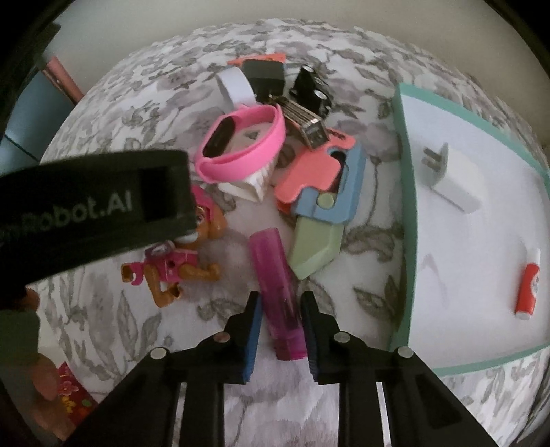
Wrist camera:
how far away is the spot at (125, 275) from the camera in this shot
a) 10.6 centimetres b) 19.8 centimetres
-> a
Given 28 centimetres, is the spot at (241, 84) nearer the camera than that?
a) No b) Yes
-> b
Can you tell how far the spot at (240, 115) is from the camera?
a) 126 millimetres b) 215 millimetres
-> a
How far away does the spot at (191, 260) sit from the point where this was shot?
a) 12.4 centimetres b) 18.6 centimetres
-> a
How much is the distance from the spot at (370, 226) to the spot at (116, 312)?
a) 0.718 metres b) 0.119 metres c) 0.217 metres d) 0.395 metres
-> c
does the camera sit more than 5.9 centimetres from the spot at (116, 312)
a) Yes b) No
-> a
